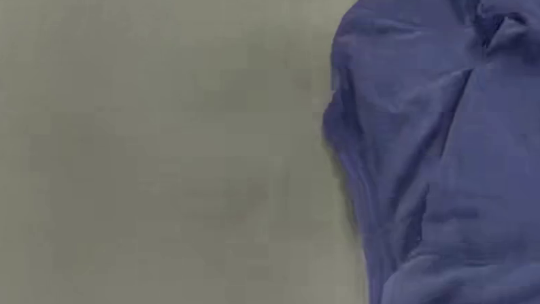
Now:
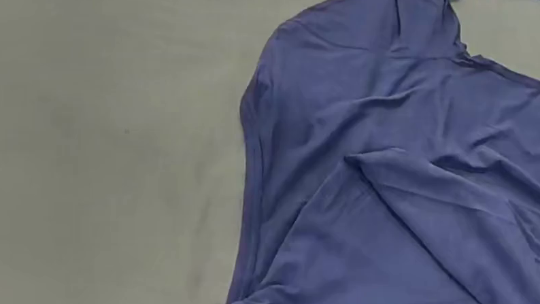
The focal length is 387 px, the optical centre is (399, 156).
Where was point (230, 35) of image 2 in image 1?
[265, 160]
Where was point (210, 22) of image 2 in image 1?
[234, 146]
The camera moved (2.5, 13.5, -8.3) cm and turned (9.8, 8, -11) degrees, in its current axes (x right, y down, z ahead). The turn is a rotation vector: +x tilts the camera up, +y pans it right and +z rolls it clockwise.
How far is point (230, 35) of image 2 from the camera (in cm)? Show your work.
Same point in image 1: (265, 160)
Lens distortion: too large to triangulate
Depth ≈ 32.5 cm
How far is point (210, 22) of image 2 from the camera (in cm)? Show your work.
Same point in image 1: (234, 146)
Lens distortion: too large to triangulate
Depth ≈ 32.3 cm
